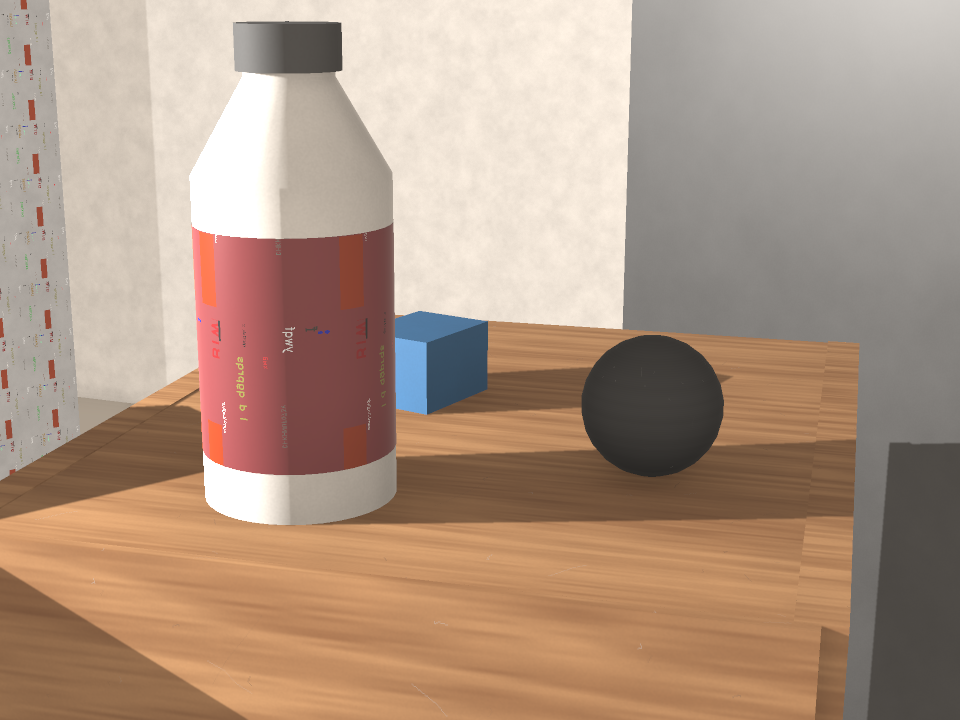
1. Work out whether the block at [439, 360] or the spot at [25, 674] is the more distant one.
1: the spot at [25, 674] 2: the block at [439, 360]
2: the block at [439, 360]
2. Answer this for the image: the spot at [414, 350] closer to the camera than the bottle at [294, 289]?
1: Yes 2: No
2: No
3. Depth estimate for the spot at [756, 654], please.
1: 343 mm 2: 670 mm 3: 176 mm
1: 343 mm
